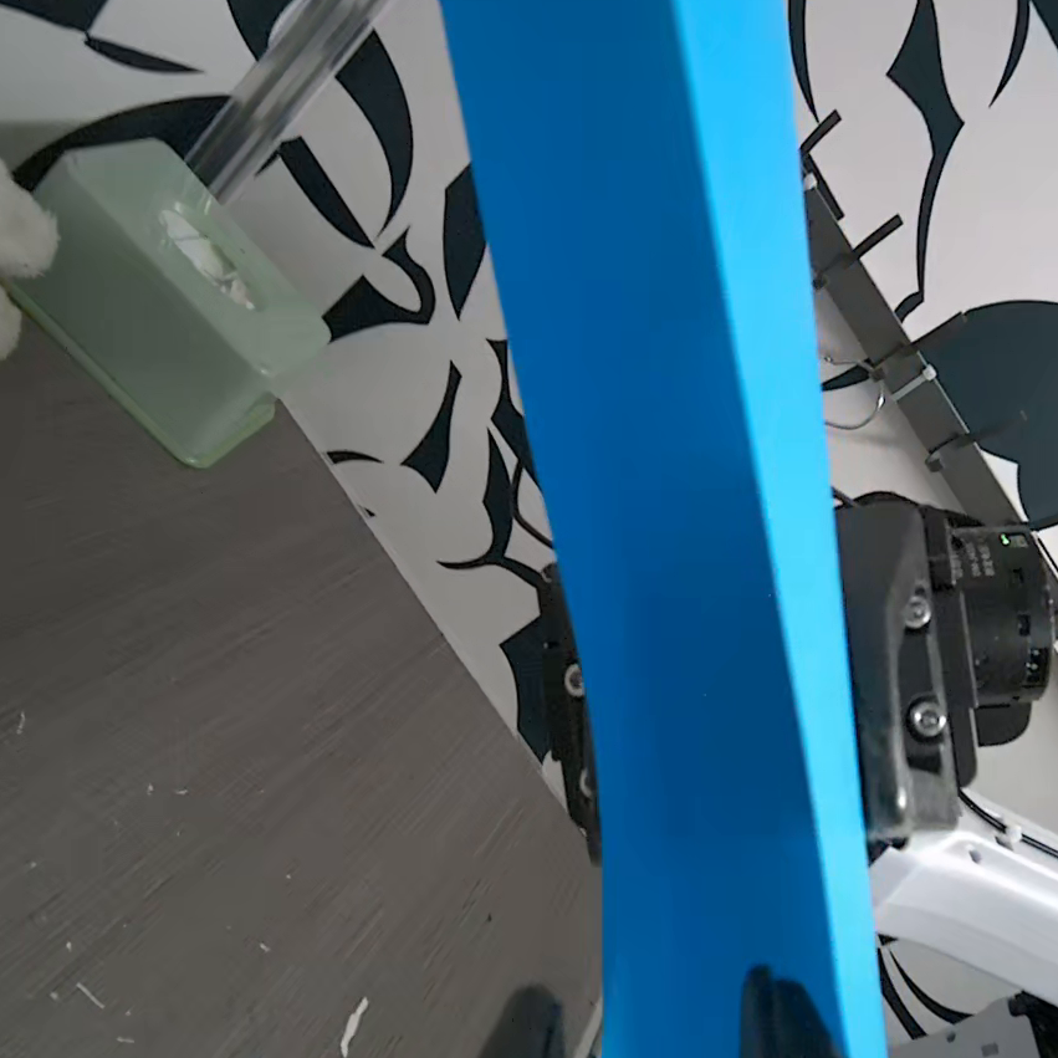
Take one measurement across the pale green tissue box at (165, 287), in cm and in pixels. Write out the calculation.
Real size ≈ 14.6 cm
Edge pixels: (86, 368), (230, 222)
Apparent size = √((230 - 86)² + (368 - 222)²) = 205 px
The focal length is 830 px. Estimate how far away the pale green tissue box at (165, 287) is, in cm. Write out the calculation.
Distance from the camera = focal length · real size / apparent size = 830 · 14.6 / 205 = 59.1 cm
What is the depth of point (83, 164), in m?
0.55
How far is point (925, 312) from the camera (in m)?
0.64
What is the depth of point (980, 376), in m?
0.64
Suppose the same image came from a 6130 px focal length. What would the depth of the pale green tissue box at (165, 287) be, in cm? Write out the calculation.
Distance from the camera = focal length · real size / apparent size = 6130 · 14.6 / 205 = 436.6 cm
